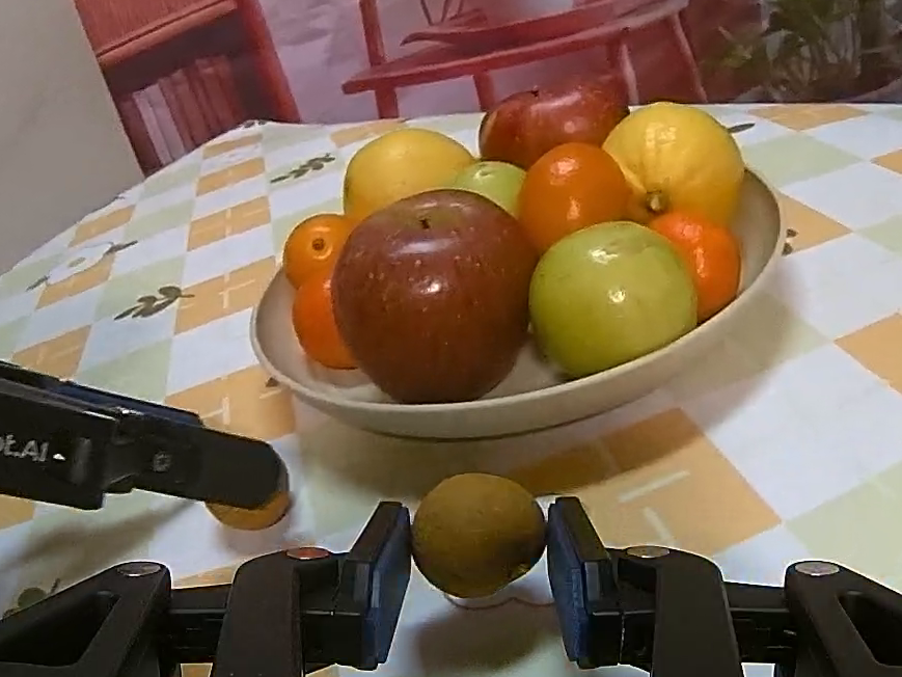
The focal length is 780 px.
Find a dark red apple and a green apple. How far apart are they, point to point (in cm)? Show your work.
Dark red apple: at (430, 282), depth ≈ 21.0 cm
Green apple: at (615, 292), depth ≈ 19.9 cm
Difference across the image ≈ 4.9 cm
Depth difference = 21.0 - 19.9 = 1.1 cm
Total distance = sqrt(difference across the image^2 + depth difference^2) = sqrt(4.9^2 + 1.1^2) = 5.0 cm
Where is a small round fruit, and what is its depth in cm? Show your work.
Location: (482, 531)
Opposite edges: (441, 481), (508, 583)
Apparent size = sqrt((508 - 441)^2 + (583 - 481)^2) = 122 px
Actual size ≈ 2.3 cm
Distance = focal length * actual size / apparent size = 780 * 2.3 / 122 = 14.7 cm
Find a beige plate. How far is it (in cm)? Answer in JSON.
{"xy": [534, 400], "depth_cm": 19.5}
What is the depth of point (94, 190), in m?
1.160
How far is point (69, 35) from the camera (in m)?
1.040
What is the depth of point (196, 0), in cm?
80.0
